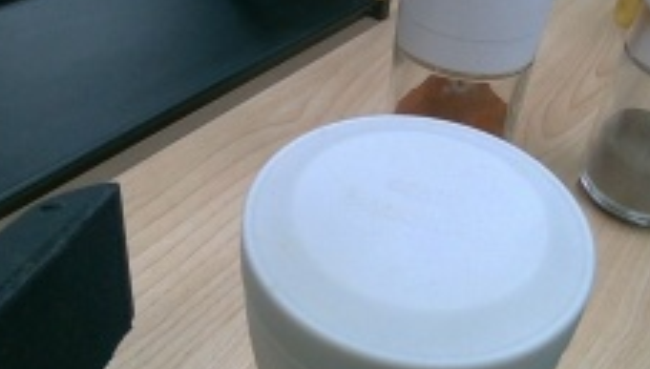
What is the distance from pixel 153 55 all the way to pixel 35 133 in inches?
4.01

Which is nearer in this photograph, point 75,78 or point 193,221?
point 193,221

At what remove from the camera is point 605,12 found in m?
0.541

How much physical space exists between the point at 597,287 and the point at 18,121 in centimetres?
32.9

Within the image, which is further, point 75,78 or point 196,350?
point 75,78

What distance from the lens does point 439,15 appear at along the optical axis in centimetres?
26.4

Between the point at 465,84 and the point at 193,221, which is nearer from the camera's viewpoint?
the point at 465,84

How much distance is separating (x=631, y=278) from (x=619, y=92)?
9.7 centimetres

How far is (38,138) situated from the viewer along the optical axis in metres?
0.351

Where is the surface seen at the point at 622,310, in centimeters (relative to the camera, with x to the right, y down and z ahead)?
(14.3, 6.0, 29.5)

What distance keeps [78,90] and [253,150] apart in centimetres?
11.9

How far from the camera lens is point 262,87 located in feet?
1.389

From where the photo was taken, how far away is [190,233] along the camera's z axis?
32.0cm

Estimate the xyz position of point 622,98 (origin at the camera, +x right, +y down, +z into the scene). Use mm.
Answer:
(156, -45, 320)

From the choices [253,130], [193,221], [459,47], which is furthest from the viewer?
[253,130]

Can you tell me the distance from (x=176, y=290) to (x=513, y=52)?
0.186 metres

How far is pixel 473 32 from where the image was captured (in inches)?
10.23

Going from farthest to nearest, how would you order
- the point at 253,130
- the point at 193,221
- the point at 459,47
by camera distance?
the point at 253,130
the point at 193,221
the point at 459,47

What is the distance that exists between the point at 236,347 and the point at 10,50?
27.9 cm

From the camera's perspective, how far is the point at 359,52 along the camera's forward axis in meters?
0.463

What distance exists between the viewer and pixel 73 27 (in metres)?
0.449

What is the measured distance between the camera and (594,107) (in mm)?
427

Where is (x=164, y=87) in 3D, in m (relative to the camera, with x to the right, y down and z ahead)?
(-0.102, -0.062, 0.397)
